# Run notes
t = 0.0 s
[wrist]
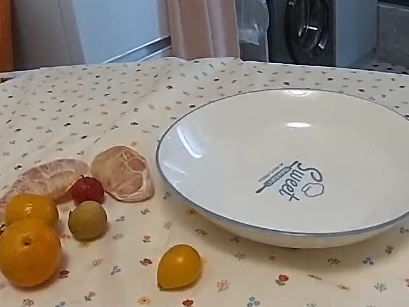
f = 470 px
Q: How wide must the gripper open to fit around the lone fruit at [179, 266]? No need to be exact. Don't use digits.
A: three centimetres
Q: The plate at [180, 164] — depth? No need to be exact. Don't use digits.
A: thirty-five centimetres
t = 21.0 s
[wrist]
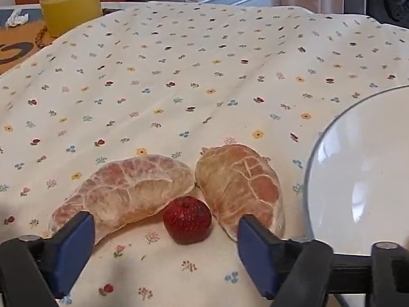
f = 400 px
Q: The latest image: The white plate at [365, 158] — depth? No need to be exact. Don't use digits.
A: twenty centimetres
